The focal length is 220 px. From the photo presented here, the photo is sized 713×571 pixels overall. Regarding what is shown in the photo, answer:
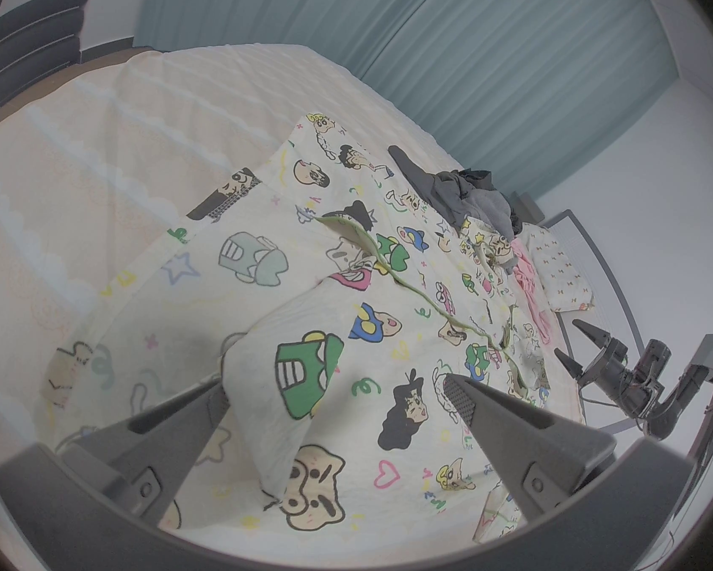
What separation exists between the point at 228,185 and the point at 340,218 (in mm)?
98

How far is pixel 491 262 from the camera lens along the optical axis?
0.41 m

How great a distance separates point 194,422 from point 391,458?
0.13 metres

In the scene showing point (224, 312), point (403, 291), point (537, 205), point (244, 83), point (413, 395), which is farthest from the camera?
point (537, 205)

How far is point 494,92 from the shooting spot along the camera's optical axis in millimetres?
924

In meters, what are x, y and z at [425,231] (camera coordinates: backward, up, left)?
(-0.298, 0.074, -0.098)

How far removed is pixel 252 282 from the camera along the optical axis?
129mm

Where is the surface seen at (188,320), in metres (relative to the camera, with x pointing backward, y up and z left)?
(-0.097, -0.020, 0.089)

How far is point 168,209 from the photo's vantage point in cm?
11.1

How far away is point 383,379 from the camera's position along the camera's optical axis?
0.16 m

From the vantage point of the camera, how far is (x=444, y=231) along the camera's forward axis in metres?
0.35

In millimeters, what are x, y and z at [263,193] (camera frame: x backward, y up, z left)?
(-163, 76, 77)

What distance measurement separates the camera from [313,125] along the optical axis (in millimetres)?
244

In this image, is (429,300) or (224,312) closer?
(224,312)

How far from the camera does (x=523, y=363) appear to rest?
36.8 cm

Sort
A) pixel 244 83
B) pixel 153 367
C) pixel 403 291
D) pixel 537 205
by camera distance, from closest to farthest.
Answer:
pixel 153 367 → pixel 403 291 → pixel 244 83 → pixel 537 205

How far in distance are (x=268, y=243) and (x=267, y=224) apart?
0.062 ft

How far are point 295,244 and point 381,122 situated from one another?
545mm

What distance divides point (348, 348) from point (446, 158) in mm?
1040

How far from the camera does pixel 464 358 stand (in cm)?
23.2

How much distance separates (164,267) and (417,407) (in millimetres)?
202

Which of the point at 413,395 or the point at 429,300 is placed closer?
the point at 413,395

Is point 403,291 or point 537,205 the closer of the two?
point 403,291
